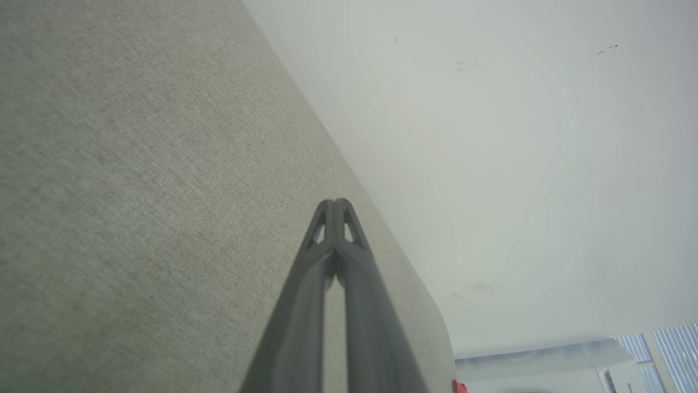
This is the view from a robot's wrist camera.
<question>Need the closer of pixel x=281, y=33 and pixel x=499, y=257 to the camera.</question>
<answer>Pixel x=281, y=33</answer>
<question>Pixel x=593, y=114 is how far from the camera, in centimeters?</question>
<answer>Approximately 54.6 centimetres</answer>
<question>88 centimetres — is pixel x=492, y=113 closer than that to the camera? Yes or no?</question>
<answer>Yes</answer>
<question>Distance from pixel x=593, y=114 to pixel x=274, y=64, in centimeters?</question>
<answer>Approximately 64.5 centimetres</answer>
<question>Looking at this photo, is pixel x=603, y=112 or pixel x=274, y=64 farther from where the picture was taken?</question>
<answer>Pixel x=603, y=112</answer>
